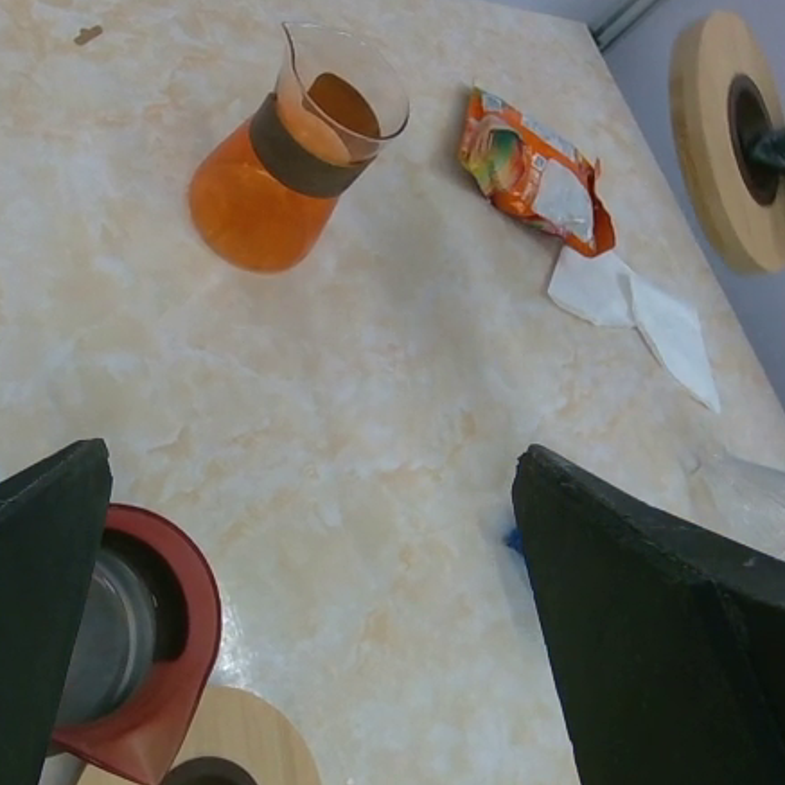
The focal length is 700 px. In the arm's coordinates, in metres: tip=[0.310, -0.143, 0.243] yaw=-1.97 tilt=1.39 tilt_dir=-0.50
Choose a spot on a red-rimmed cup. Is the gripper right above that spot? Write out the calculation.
Red-rimmed cup: at (149, 633)
Spot straight below the gripper: (84, 616)
Error right in the picture ≈ 0.014 m
Error up in the picture ≈ -0.013 m
Picture right, in the arm's axes = (cos(yaw), sin(yaw)) = (cos(-1.97), sin(-1.97)) = (-0.389, -0.921)
Picture up, in the arm's axes = (-sin(yaw), cos(yaw)) = (0.921, -0.389)
Move = error right × picture right + error up × picture up = 0.014 × (-0.389, -0.921) + (-0.013) × (0.921, -0.389) = (-0.017, -0.008) m
Goal = tip + move = (0.310, -0.143) + (-0.017, -0.008) = (0.293, -0.151) m
Distance to move = √((-0.017)² + (-0.008)²) = 0.019 m
Lined up (within 0.02 m)? 0.019 < 0.02, so yes
